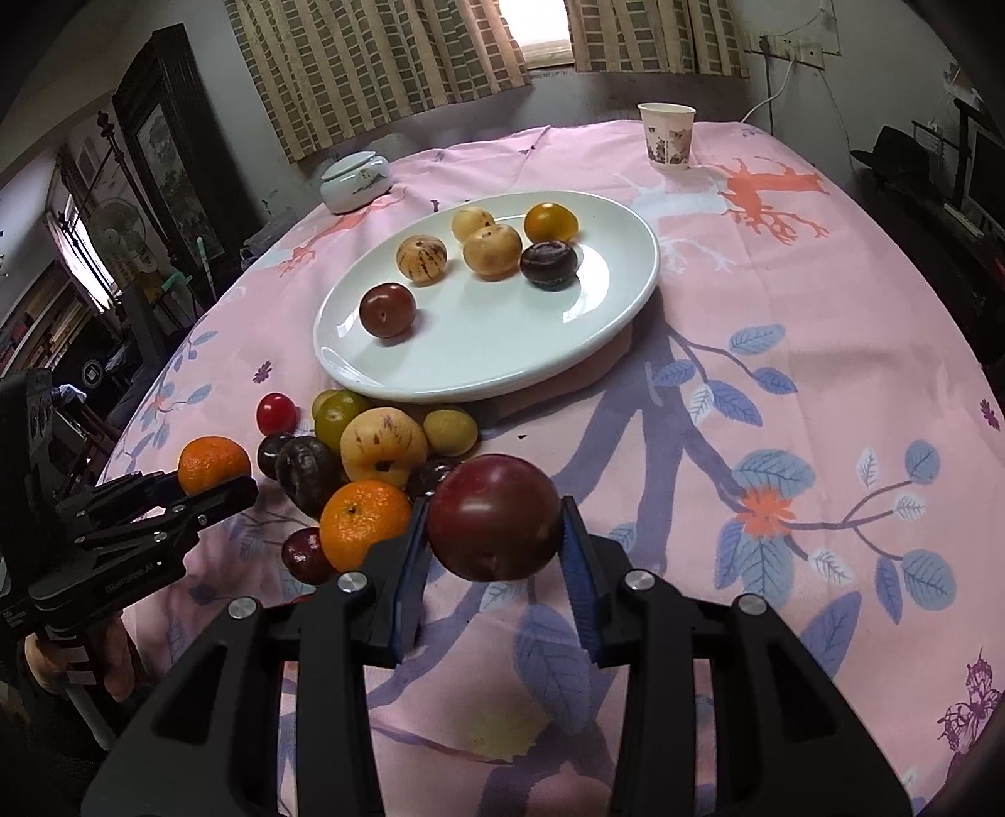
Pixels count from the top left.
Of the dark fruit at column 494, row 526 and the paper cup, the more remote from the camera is the paper cup.
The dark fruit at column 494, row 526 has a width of 3.9 cm.
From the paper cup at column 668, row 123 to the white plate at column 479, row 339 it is 36.4 cm.
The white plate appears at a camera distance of 24.7 cm.
